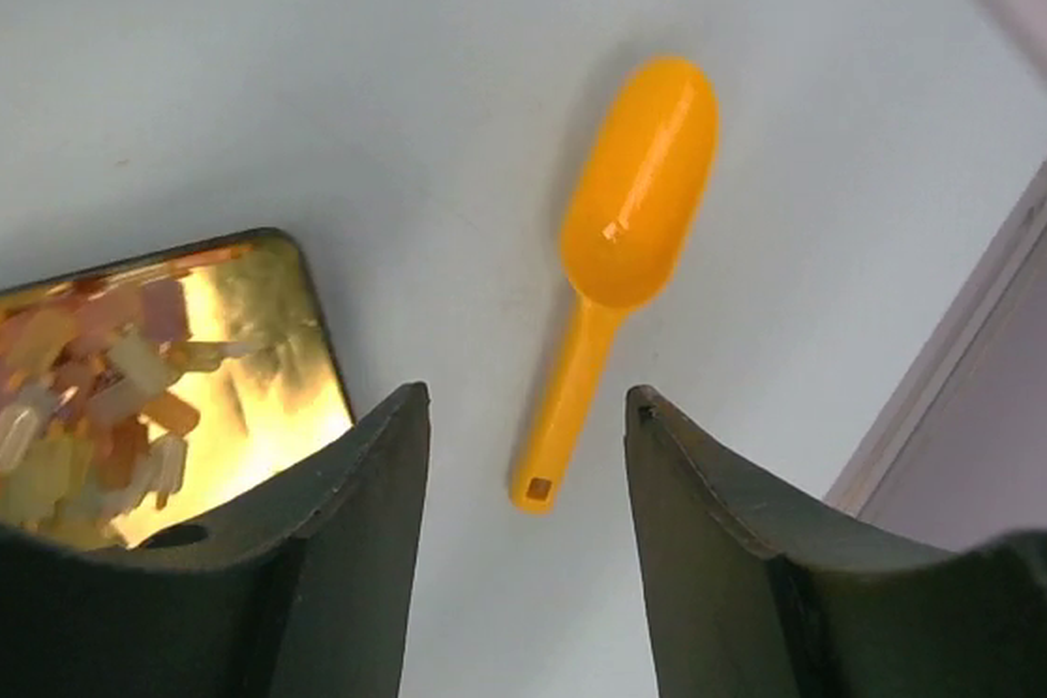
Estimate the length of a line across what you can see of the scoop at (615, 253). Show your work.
Physical size ≈ 23.8 cm
Edge pixels: (518, 508), (688, 62)
Apparent size = √((688 − 518)² + (508 − 62)²) = 477 px
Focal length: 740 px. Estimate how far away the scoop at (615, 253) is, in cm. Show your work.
Depth = focal length × physical size ÷ apparent size = 740 × 23.8 ÷ 477 = 36.9 cm
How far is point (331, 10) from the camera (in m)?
0.35
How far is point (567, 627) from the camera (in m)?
0.41
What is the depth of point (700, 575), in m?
0.08
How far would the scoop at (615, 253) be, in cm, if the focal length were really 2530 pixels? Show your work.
Depth = focal length × physical size ÷ apparent size = 2530 × 23.8 ÷ 477 = 126.2 cm
